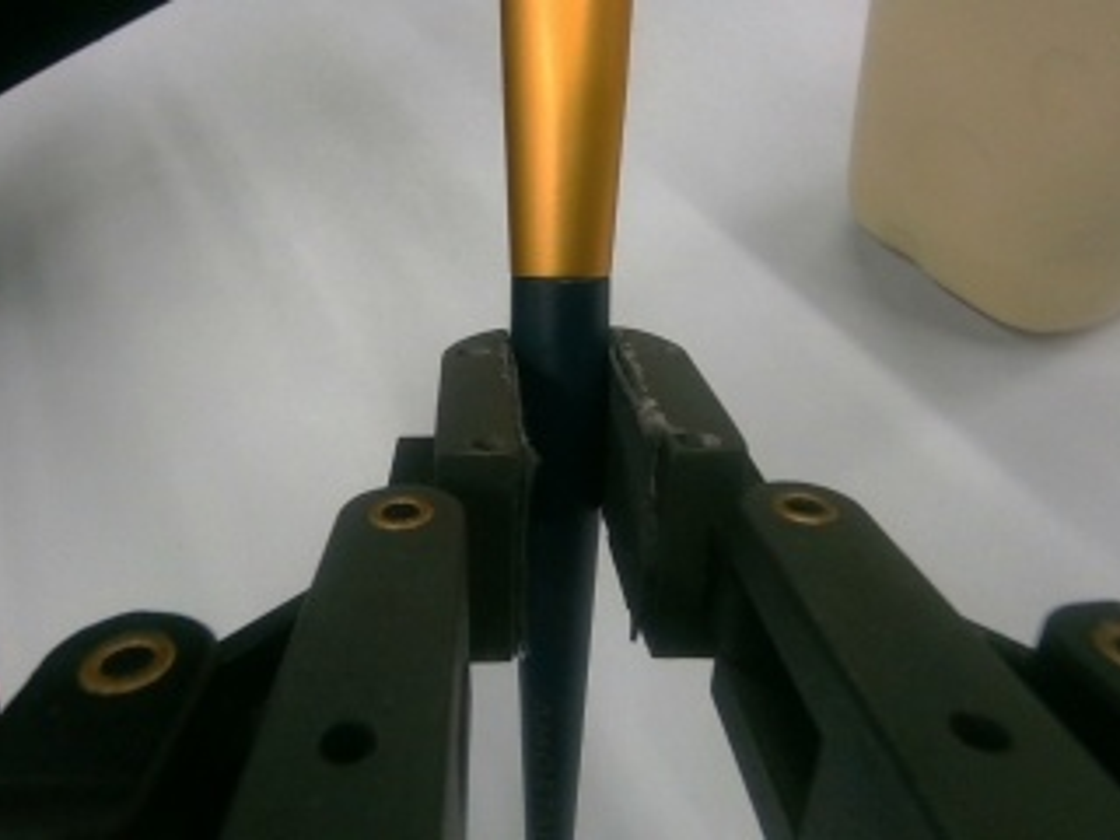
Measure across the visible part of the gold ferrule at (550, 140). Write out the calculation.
Physical size ≈ 1.2 cm
Edge pixels: (509, 140), (621, 140)
Apparent size = 621 − 509 = 112 px
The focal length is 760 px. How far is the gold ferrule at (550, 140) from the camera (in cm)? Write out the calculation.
Distance from the camera = focal length × physical size / apparent size = 760 × 1.2 / 112 = 8.1 cm
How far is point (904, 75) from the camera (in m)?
0.183
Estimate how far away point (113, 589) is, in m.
0.240
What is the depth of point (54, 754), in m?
0.050
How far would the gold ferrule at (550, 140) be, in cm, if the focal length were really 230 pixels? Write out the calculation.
Distance from the camera = focal length × physical size / apparent size = 230 × 1.2 / 112 = 2.5 cm
